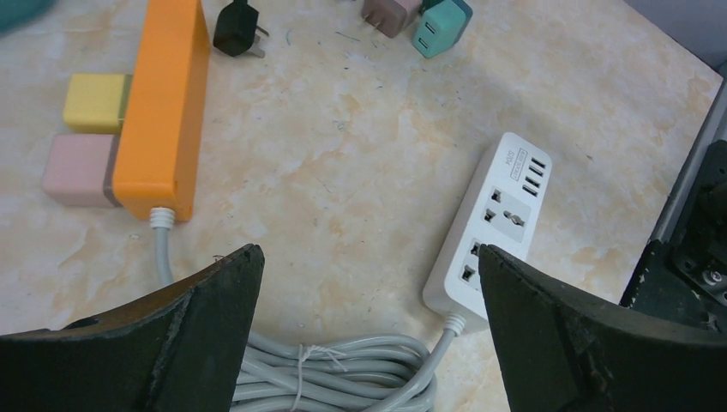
- Scanning the photo from top to bottom, which of the white power strip @ (x=495, y=219) or the black plug @ (x=236, y=39) would you reach first?
[1] the black plug [2] the white power strip
- 1
- With sorted(objs, key=lambda o: o.x), would the white power strip @ (x=495, y=219) appear before or after a detection at the image's centre column?
[1] after [2] before
- 1
- Reading the image from its left edge, does the black plug @ (x=236, y=39) come later than the white power strip @ (x=495, y=219)?
[1] yes [2] no
- 2
- Which of the gripper's sides, left or right, faces away from the black plug @ (x=236, y=39) from the wrist camera's view?
[1] left [2] right
- 2
